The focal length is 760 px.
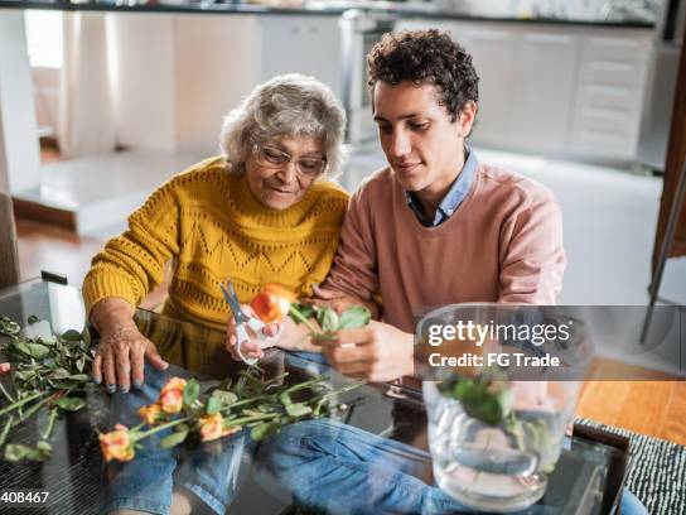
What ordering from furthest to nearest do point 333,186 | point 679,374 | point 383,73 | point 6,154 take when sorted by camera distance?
1. point 6,154
2. point 679,374
3. point 333,186
4. point 383,73

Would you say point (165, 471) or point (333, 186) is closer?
point (165, 471)

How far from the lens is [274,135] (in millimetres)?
1492

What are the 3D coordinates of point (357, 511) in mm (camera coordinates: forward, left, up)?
(1019, -19, -339)

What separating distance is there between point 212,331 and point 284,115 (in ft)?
1.47

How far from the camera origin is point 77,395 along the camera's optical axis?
4.13 ft

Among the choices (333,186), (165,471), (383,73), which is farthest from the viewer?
(333,186)

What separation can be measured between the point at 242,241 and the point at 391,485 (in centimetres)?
71

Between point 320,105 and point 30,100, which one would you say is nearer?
point 320,105

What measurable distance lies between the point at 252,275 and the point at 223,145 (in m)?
0.29

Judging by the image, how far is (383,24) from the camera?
5437mm

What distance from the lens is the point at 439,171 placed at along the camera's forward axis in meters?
1.40

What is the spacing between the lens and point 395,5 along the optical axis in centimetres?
590

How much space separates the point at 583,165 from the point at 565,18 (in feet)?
3.53

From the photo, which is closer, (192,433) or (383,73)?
(192,433)

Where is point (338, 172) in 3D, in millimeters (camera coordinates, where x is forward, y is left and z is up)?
(1654, 10, 184)

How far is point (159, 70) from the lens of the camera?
15.7ft

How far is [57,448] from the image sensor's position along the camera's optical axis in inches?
44.4

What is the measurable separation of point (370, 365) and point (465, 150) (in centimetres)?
53

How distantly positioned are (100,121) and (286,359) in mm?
3951

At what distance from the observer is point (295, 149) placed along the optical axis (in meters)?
1.49

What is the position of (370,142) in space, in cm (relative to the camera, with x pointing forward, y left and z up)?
(578, -21, 87)

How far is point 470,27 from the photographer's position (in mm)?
5448
